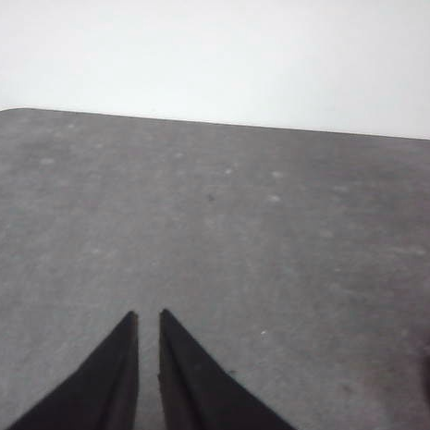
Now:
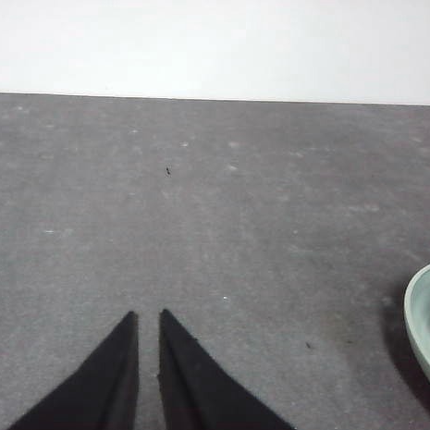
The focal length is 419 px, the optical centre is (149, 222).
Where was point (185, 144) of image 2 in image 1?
[229, 171]
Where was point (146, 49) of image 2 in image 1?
[196, 75]
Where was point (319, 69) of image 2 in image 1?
[368, 103]
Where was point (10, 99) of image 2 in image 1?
[62, 116]
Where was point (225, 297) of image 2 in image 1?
[263, 332]
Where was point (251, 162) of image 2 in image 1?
[294, 194]
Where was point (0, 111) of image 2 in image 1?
[53, 128]
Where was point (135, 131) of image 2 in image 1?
[180, 155]
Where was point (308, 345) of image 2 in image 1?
[346, 388]
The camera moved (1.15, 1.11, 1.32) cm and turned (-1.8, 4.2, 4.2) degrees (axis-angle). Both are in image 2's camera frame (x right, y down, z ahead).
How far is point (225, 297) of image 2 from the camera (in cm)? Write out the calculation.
Match in image 1: (263, 332)
Lens distortion: small
Without the rotation = (263, 332) rotated by (1.8, -4.2, -4.2) degrees = (237, 309)
Shift in x = 237 - 225 = 12 px
Pixels from centre = 237 - 149 = 88 px
Depth = (focal length * move right - pixels from centre * move ahead) / shift = (419 * 1.15 - 88 * 1.32) / 12 = (481.85 - 116.16) / 12 = 365.69 / 12 = 30.5 cm
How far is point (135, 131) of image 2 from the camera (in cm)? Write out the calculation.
Match in image 1: (180, 155)
Lens distortion: small
Without the rotation = (180, 155) rotated by (1.8, -4.2, -4.2) degrees = (144, 141)
Shift in y = 141 - 131 = 10 px
Pixels from centre = 141 - 222 = -81 px
Depth = (focal length * move down - pixels from centre * move ahead) / shift = (419 * 1.11 - (-81) * 1.32) / 10 = (465.09 - (-106.92)) / 10 = 572.01 / 10 = 57.2 cm
